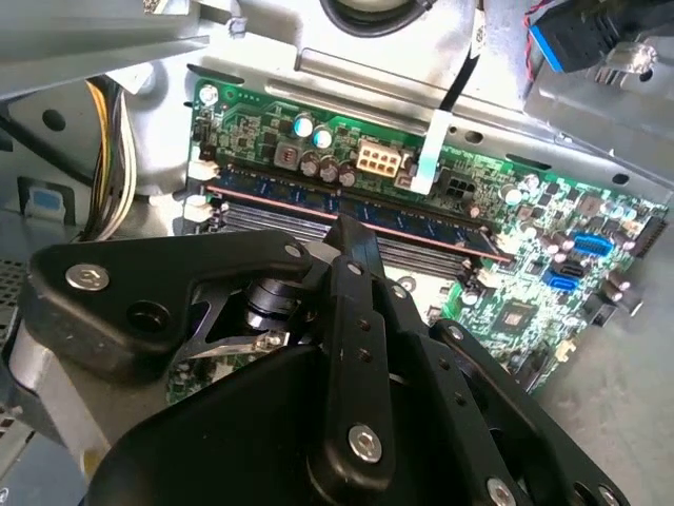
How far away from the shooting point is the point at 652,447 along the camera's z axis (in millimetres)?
203

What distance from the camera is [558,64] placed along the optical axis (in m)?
0.156

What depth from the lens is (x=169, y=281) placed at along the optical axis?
77 mm

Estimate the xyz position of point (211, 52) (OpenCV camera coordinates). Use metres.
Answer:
(-0.054, -0.087, 0.180)

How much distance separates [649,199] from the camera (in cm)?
21.9

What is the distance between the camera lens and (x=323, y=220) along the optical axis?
0.195m

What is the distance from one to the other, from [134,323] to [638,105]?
153 millimetres

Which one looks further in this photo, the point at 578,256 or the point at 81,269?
the point at 578,256

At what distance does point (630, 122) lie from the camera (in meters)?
0.132

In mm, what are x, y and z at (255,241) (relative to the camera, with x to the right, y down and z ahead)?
(-20, -3, 106)

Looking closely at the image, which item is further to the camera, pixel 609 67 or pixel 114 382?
pixel 609 67

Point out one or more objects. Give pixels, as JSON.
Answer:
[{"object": "ram", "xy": [348, 211]}]

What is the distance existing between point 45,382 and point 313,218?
0.451 ft

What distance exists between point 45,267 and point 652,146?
0.510ft

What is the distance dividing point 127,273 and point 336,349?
0.041 m

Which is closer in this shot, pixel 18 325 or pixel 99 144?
pixel 18 325

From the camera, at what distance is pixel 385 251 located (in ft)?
0.709

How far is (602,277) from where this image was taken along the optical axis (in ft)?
0.778
